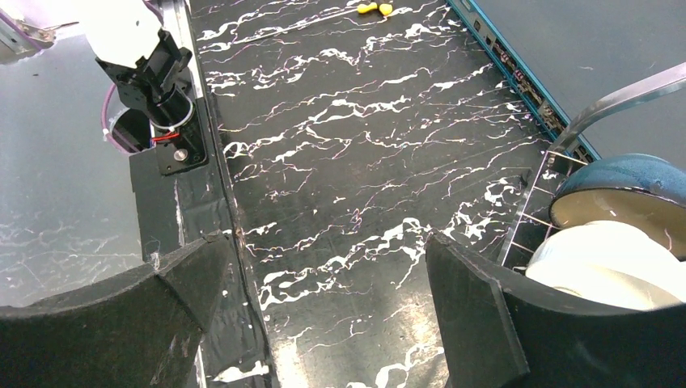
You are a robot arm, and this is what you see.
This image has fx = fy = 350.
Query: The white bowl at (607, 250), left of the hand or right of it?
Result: Easy: right.
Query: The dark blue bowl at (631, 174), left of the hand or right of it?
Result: Easy: right.
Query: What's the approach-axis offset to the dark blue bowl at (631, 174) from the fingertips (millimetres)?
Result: Looks like 120 mm.
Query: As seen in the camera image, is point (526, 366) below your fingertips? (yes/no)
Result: Yes.
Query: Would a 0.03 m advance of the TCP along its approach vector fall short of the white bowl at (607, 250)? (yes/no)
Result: yes
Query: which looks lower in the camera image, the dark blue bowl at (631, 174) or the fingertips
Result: In the camera image, the fingertips appear lower than the dark blue bowl at (631, 174).
